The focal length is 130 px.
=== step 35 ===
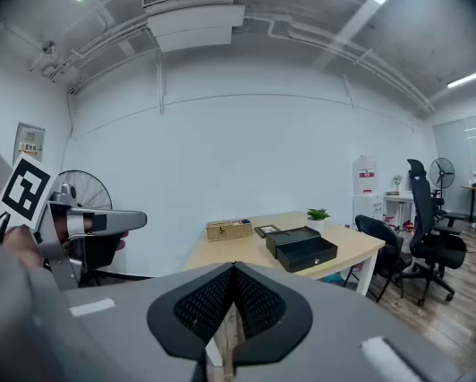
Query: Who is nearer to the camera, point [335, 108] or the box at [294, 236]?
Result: The box at [294, 236].
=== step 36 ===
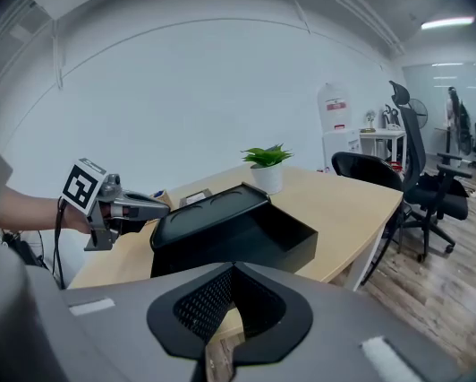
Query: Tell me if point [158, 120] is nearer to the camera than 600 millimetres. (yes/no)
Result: No.
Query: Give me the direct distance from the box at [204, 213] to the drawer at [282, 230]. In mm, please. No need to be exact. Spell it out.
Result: One hundred sixty-four millimetres.
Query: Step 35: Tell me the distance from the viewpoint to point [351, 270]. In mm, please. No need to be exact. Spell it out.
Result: One thousand five millimetres.
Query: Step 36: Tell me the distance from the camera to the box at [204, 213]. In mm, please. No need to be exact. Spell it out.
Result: Two hundred eighty-six millimetres.
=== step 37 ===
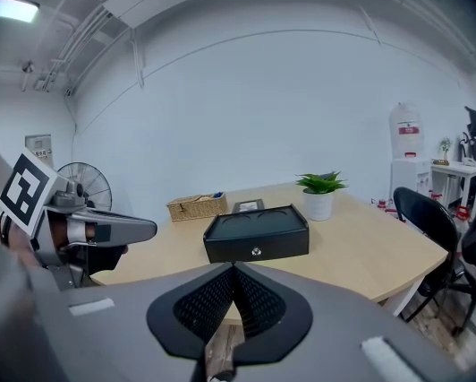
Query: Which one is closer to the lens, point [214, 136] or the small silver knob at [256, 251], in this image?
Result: The small silver knob at [256, 251].
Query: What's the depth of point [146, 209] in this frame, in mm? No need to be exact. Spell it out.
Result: One thousand three hundred forty-three millimetres.
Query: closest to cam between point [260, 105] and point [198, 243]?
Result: Point [198, 243].
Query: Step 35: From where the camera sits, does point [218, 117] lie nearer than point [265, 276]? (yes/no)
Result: No.
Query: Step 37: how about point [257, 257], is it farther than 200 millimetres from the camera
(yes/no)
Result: Yes.
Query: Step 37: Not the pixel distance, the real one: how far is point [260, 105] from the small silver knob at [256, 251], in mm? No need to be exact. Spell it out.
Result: One thousand eighty millimetres.
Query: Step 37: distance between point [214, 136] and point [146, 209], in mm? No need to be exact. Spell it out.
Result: One thousand ninety-two millimetres.
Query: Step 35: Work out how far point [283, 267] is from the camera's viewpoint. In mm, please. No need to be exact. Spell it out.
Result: Four hundred seventy-four millimetres.
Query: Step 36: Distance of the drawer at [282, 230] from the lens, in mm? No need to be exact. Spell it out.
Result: Two hundred thirty-two millimetres.
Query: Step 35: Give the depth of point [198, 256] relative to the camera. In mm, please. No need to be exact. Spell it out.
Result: Six hundred forty-five millimetres.
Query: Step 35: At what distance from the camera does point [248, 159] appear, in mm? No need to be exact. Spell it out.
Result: One thousand four hundred four millimetres.
